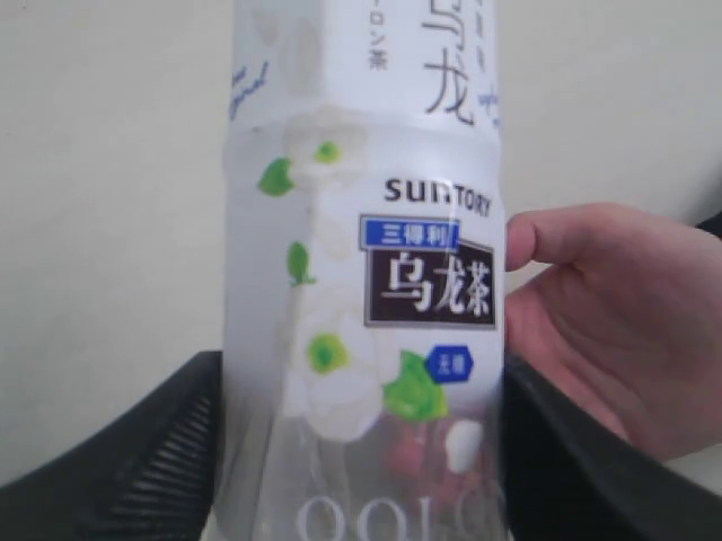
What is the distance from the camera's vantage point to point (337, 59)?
0.10 metres

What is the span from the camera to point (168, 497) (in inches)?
3.32

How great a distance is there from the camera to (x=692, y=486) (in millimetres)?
72

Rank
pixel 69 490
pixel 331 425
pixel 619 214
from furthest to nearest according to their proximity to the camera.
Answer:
pixel 619 214
pixel 331 425
pixel 69 490

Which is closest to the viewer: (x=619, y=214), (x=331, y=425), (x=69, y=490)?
(x=69, y=490)

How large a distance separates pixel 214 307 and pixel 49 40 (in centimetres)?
21.5

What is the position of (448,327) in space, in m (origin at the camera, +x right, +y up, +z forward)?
(0.015, -0.014, 0.096)

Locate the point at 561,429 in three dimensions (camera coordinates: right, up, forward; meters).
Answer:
(0.031, -0.028, 0.086)

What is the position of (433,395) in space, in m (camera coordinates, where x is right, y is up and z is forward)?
(0.012, -0.025, 0.093)

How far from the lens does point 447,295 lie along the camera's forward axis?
0.10 m

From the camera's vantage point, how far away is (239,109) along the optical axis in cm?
10.5

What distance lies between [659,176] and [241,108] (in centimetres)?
28.1

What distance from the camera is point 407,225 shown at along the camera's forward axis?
0.313ft

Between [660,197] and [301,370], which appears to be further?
[660,197]

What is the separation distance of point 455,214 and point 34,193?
1.019 feet

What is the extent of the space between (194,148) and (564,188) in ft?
0.71

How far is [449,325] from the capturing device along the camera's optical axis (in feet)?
0.31

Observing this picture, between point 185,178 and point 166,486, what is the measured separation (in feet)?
0.87

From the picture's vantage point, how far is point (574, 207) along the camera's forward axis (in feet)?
0.68

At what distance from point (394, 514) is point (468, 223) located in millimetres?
50

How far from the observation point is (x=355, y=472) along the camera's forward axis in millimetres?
88

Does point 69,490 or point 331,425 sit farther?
point 331,425
